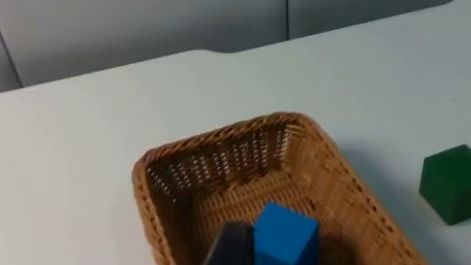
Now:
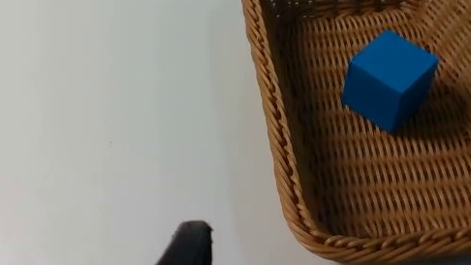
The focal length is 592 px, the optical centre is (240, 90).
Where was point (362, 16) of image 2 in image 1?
[250, 184]
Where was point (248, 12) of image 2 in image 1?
[143, 212]
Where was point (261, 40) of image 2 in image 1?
[160, 240]
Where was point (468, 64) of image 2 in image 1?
[346, 216]
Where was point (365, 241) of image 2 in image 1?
out of view
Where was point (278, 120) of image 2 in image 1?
out of view
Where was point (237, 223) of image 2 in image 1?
out of view
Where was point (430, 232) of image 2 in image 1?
out of view
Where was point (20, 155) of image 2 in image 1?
out of view
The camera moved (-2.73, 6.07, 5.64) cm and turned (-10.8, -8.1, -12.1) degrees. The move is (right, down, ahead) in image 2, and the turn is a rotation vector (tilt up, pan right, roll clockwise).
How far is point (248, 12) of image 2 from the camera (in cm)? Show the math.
In image 1: (143, 212)
Lens distortion: small
Without the rotation = (143, 212) rotated by (10.8, 8.1, 12.1) degrees = (217, 85)
Parallax in y = 85 - 12 = 73 px
Pixels from centre = 85 - 90 = -5 px
Depth = (focal length * move down - pixels from centre * move ahead) / parallax = (592 * 6.07 - (-5) * 5.64) / 73 = (3593.44 - (-28.2)) / 73 = 3621.64 / 73 = 49.6 cm
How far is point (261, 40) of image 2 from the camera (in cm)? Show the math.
In image 1: (160, 240)
Lens distortion: small
Without the rotation = (160, 240) rotated by (10.8, 8.1, 12.1) degrees = (228, 114)
Parallax in y = 114 - 40 = 74 px
Pixels from centre = 114 - 90 = 24 px
Depth = (focal length * move down - pixels from centre * move ahead) / parallax = (592 * 6.07 - 24 * 5.64) / 74 = (3593.44 - 135.36) / 74 = 3458.08 / 74 = 46.7 cm
